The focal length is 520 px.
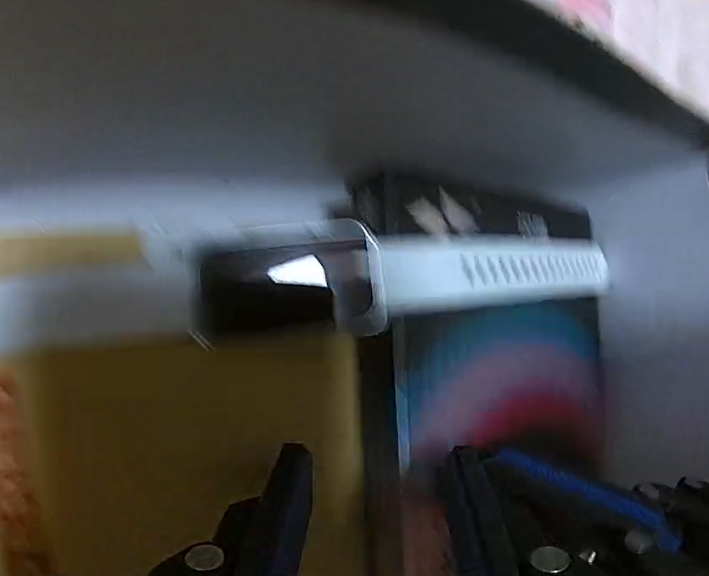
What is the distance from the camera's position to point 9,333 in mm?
102

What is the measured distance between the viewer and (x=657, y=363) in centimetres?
16.6

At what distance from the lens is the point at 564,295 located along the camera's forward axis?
168 millimetres

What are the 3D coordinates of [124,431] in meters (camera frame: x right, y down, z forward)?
(-0.056, 0.033, 0.114)

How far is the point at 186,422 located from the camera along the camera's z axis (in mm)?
121

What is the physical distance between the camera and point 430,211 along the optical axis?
0.145 meters

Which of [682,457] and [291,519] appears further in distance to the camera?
[682,457]

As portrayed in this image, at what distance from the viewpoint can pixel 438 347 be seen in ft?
0.458

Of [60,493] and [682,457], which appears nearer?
[60,493]

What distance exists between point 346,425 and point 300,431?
1.4 centimetres

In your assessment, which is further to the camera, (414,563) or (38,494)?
(414,563)

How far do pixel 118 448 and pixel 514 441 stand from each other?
113 mm

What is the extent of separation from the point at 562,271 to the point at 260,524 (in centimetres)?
12.9

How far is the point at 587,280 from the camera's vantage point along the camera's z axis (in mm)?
175

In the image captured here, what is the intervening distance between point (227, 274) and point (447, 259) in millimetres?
59

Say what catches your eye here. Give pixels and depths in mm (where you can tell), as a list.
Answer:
- black box [498, 386]: 149 mm
- container [125, 115]
- yellow carton [176, 454]
- watch [286, 285]

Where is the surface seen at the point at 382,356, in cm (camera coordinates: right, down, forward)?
(0.7, 1.8, 13.6)

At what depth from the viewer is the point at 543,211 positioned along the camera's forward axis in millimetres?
168
